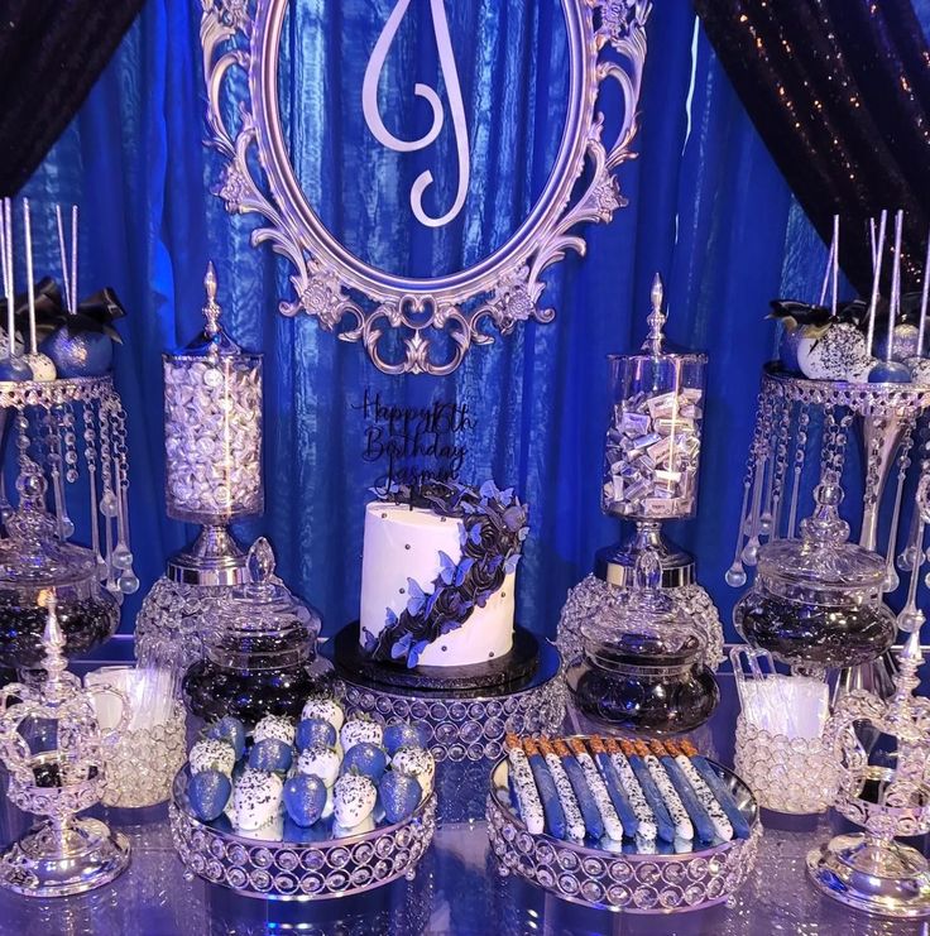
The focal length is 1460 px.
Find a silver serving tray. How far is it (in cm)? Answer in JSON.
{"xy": [623, 867], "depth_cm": 154.2}
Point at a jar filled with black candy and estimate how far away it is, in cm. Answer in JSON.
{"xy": [254, 649], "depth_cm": 178.4}
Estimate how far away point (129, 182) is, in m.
2.018
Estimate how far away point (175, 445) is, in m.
1.898
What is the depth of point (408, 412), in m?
2.111
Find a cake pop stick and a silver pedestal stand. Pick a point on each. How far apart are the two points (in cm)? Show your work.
Cake pop stick: pixel (29, 276), depth ≈ 182.4 cm
Silver pedestal stand: pixel (468, 725), depth ≈ 180.6 cm
Offset in the image plane ≈ 78.5 cm
Depth offset = 182.4 - 180.6 = 1.8 cm
Straight-line distance = sqrt(offset in the image plane^2 + depth offset^2) = sqrt(78.5^2 + 1.8^2) = 78.5 cm
